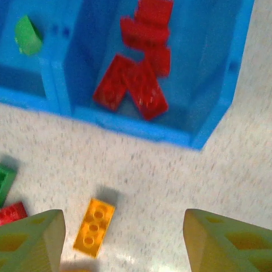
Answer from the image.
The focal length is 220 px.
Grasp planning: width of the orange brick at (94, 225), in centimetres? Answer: 3.0 cm
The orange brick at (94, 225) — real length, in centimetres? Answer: 6.4 cm
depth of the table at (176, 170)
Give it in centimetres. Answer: 28.0 cm
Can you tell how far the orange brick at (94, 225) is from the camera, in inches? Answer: 10.3 in
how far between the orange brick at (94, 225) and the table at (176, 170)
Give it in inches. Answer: 4.8 in
